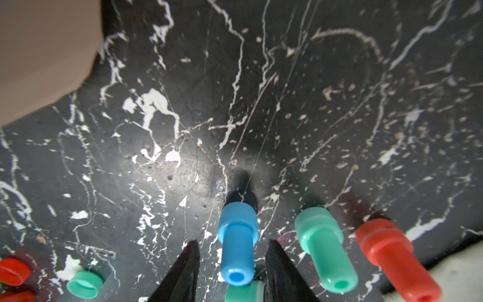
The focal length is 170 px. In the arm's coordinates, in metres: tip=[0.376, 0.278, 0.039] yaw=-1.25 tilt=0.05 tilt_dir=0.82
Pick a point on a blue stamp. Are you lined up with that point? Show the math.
Blue stamp: pixel (236, 248)
Where the gripper would land: (235, 249)
Gap right in the picture: about 0.001 m
Gap up in the picture: about 0.006 m
Picture right, in the arm's axes = (cos(yaw), sin(yaw)) = (cos(-1.25), sin(-1.25)) = (0.315, -0.949)
Picture up, in the arm's axes = (-sin(yaw), cos(yaw)) = (0.949, 0.315)
Move = gap right * picture right + gap up * picture up = 0.001 * (0.315, -0.949) + 0.006 * (0.949, 0.315) = (0.006, 0.001) m
Goal = tip + move = (0.376, 0.278) + (0.006, 0.001) = (0.382, 0.279) m
Length of the move = sqrt(0.006^2 + 0.001^2) = 0.006 m
Lined up (within 0.02 m)? 0.006 < 0.02, so yes
